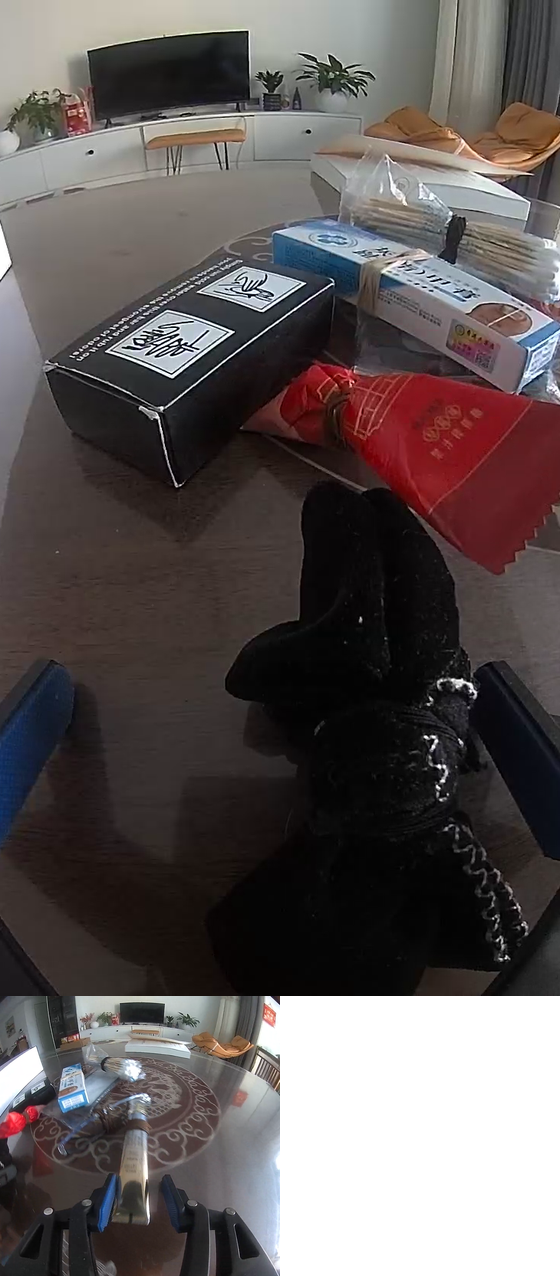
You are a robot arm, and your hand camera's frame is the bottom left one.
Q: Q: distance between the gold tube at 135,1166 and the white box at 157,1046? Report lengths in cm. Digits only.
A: 38.5
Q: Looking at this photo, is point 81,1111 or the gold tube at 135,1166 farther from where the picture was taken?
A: point 81,1111
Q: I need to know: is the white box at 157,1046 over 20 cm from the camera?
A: yes
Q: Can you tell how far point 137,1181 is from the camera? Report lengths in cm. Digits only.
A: 10.4
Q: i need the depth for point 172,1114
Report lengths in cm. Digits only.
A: 18.4
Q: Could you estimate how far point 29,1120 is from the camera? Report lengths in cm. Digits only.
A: 15.4
